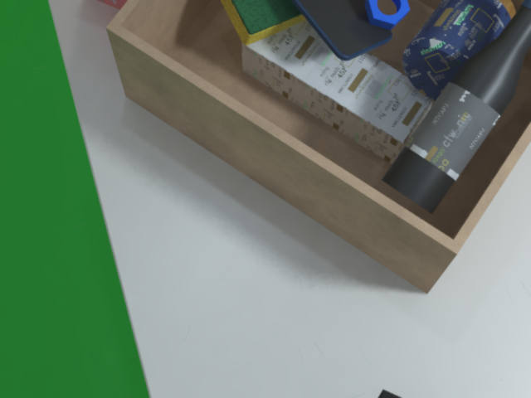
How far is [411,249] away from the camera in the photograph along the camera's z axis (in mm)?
1021

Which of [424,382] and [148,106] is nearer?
[424,382]

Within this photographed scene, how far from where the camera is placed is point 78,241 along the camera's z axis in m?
1.965

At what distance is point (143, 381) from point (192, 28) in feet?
2.866

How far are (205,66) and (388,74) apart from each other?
214mm

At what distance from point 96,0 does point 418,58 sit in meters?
0.393

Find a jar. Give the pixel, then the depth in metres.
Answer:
[452, 41], 1.038 metres

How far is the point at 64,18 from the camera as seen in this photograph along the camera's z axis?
1208mm

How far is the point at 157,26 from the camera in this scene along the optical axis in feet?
3.639

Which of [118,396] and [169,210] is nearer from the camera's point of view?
[169,210]

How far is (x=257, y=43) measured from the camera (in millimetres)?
1121

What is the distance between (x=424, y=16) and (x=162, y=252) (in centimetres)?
40.8

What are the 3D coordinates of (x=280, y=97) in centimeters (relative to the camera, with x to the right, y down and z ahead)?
(1.6, -11.4, 117.9)

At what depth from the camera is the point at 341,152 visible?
1.160 m

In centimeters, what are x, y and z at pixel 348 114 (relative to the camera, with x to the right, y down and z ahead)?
(8.8, -9.0, 110.9)

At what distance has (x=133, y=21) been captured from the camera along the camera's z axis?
1.045 metres

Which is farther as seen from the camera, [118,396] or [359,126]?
[118,396]

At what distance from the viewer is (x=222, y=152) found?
3.715 feet
